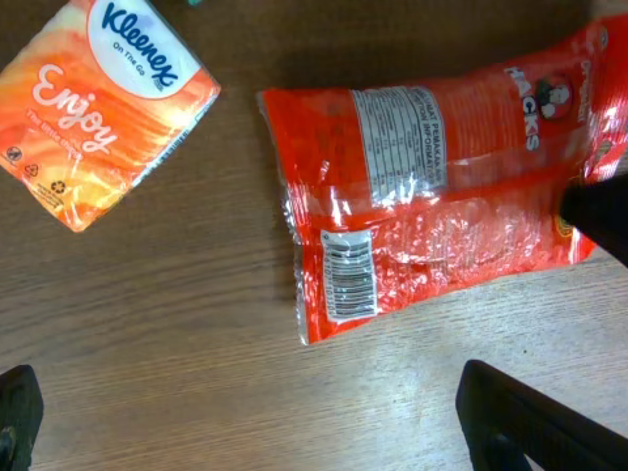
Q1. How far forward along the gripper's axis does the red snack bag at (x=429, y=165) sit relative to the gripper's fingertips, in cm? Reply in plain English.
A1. The forward offset of the red snack bag at (x=429, y=165) from the gripper's fingertips along the gripper's pointing direction is 8.9 centimeters.

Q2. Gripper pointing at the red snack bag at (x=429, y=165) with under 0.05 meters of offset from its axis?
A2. no

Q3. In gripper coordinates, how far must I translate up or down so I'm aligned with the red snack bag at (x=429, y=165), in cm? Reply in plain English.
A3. The up/down move of the end effector in its own frame that lines it up with the red snack bag at (x=429, y=165) is 2.5 centimeters up.

